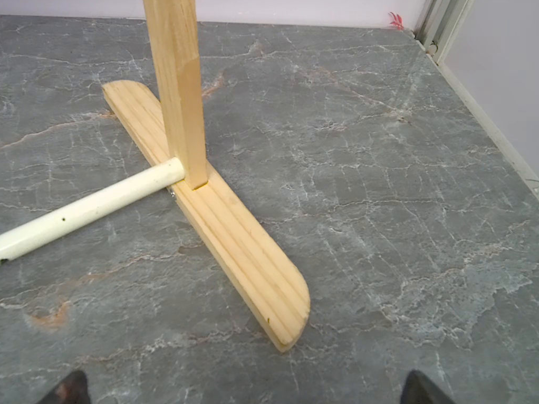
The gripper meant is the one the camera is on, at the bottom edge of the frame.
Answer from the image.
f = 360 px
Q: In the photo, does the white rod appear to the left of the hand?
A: yes
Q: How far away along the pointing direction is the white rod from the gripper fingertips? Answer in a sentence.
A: Ignoring sideways offset, the white rod is ahead of the fingertips along the tool axis by 4.8 inches.
